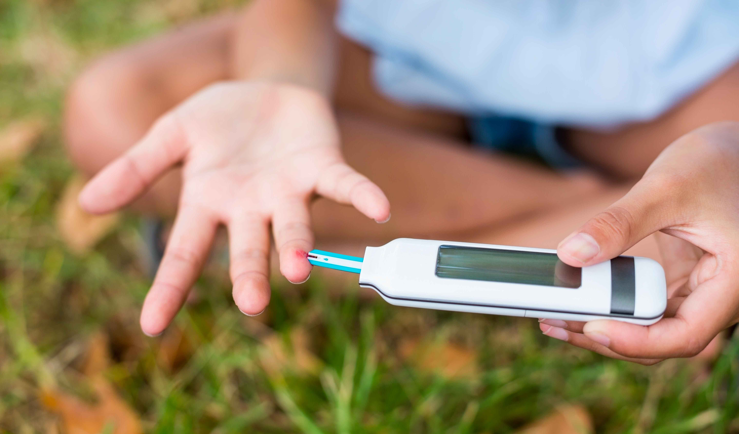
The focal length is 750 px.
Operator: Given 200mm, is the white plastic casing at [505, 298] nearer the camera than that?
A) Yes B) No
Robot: B
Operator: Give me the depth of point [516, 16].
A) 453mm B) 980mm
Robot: A
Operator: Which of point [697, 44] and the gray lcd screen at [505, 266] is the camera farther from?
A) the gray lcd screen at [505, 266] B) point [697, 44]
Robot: B
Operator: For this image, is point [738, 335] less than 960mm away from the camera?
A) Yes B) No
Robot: A
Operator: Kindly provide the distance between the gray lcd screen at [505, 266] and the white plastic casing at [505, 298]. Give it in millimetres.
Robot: 14mm.
